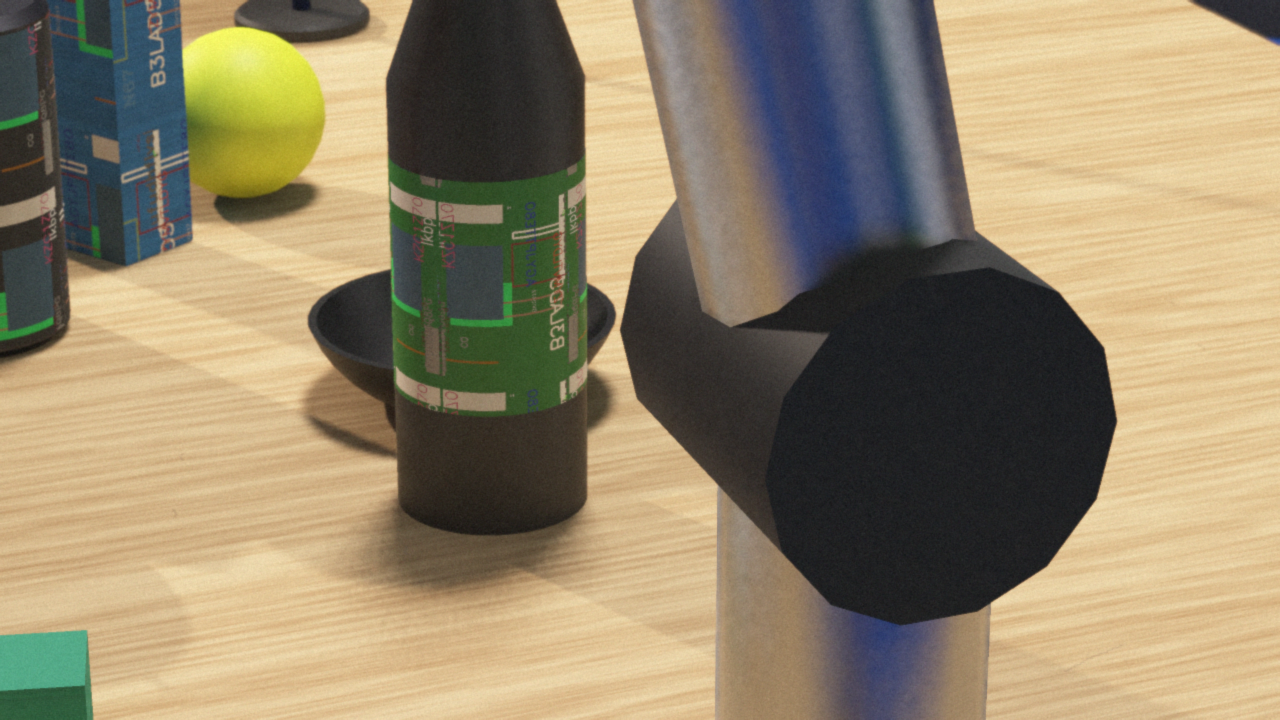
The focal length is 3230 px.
Compare the depth of the surface at [125, 559] and the ball at [249, 112]. Which is farther? Answer in a sentence.
The ball at [249, 112] sits farther back.
how far away is the surface at [927, 508] from the camera in this shot
In m, please. Roughly is fine. Answer in a sentence.
It's about 0.68 meters away.
Estimate the distance from the camera to the surface at [369, 215]. In m, please. Roughly is fine. Answer in a sentence.
The surface at [369, 215] sits about 1.26 meters away.
Camera distance of the surface at [642, 134]? In m, please. Roughly is fine. Tell me briefly.
Approximately 1.36 meters.
How far is the surface at [897, 509] from where the picture was taken? In m, please. Roughly is fine. Answer in a sentence.
The depth is 0.68 meters.
Find the distance between the surface at [641, 520] and the camera. In m, please. Roughly is fine. Tell me briefly.
Depth: 1.00 meters.
